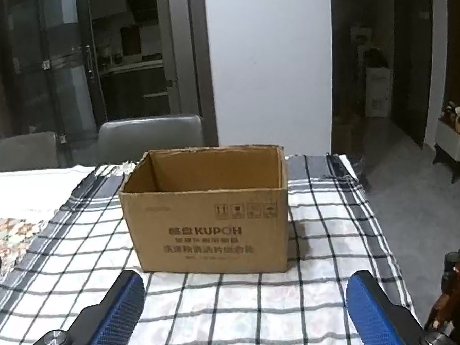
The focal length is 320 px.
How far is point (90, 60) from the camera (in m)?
1.57
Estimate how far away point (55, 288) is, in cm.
45.0
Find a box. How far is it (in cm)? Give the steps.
Position in the image: (199, 211)
Endpoints: (123, 213), (287, 208)
Size in pixels = √((287 − 123)² + (213 − 208)²) = 164 px
True size ≈ 22.7 cm
Depth = focal length × true size / size in pixels = 320 × 22.7 / 164 = 44.3 cm
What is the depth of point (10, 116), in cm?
176.0
